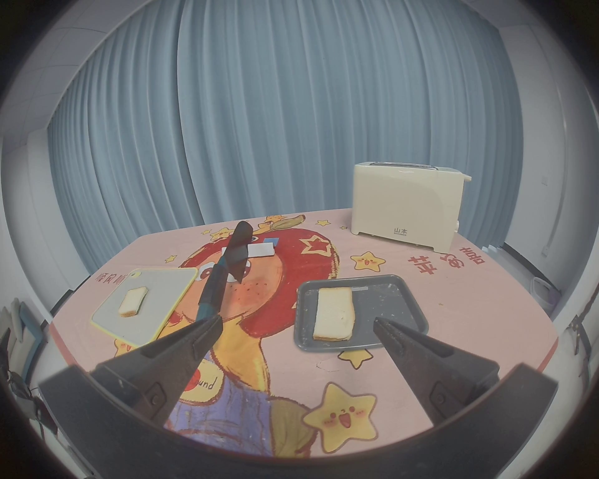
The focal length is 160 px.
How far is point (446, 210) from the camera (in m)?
0.232
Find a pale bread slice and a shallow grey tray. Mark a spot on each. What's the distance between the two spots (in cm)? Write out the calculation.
Pale bread slice: pixel (334, 314), depth ≈ 18.4 cm
Shallow grey tray: pixel (394, 300), depth ≈ 19.8 cm
Gap across the image ≈ 9.0 cm
Depth gap = 19.8 − 18.4 = 1.4 cm
Straight-line distance = √(gap across the image² + depth gap²) = √(9.0² + 1.4²) = 9.1 cm
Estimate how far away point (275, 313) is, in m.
0.210
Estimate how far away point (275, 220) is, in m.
0.520
